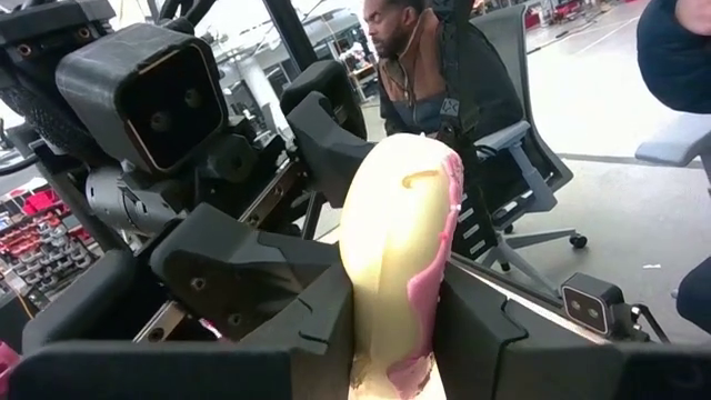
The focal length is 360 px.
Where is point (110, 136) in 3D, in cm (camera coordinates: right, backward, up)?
(-10.3, -14.8, 2.8)

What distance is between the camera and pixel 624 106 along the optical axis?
108.60 inches

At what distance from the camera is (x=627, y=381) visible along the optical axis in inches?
1.43

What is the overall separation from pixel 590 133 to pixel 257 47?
333.8cm

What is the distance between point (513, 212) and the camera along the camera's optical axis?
1.446 meters

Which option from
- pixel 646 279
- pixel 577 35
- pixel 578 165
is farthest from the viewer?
pixel 577 35

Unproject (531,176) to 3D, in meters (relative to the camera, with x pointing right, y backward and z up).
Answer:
(0.618, -1.282, 0.097)

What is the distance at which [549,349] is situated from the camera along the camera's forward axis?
50 millimetres

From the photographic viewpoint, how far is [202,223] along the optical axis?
130 mm

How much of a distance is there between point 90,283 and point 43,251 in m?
5.299

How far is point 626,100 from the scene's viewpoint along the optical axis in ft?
9.317

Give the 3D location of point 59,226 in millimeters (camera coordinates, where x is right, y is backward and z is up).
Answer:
(-3494, -4156, -268)

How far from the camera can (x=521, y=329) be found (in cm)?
6.2

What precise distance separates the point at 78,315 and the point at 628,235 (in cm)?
202.5

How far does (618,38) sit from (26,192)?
7120mm

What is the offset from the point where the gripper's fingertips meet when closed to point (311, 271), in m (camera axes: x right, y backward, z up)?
(-0.026, -0.013, -0.004)

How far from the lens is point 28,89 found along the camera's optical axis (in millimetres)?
164

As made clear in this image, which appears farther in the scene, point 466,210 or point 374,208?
point 466,210

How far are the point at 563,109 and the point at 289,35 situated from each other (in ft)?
10.907

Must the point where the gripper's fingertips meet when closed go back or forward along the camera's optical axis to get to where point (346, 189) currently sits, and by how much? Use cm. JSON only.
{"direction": "forward", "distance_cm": 6.7}

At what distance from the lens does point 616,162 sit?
2.187m

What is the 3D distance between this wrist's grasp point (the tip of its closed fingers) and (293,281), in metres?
0.038

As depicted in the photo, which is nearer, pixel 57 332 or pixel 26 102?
pixel 57 332

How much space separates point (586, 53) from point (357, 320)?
17.552 ft

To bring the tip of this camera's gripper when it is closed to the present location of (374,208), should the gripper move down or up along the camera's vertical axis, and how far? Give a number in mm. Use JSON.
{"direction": "up", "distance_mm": 18}

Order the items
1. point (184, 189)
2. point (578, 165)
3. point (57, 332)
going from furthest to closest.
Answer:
point (578, 165), point (184, 189), point (57, 332)

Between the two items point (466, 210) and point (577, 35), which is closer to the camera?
point (466, 210)
